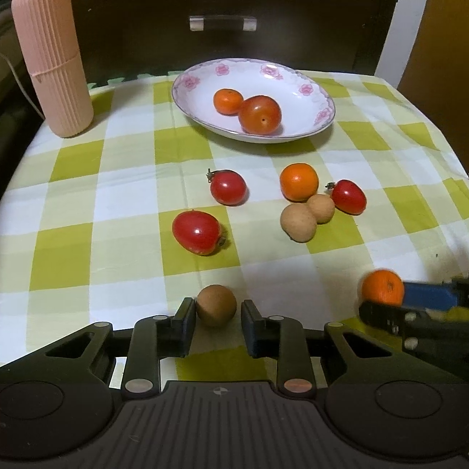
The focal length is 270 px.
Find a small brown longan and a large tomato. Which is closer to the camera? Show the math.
Small brown longan: pixel (217, 305), depth ≈ 14.9 cm
Large tomato: pixel (259, 114), depth ≈ 23.1 cm
Comparison: 14.9 < 23.1
Closer to the camera: small brown longan
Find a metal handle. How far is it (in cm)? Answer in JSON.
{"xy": [222, 23], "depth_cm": 27.3}
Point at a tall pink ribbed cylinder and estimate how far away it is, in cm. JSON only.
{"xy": [52, 68], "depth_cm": 18.2}
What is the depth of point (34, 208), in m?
0.210
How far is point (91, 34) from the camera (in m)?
0.261
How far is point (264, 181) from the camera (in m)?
0.240
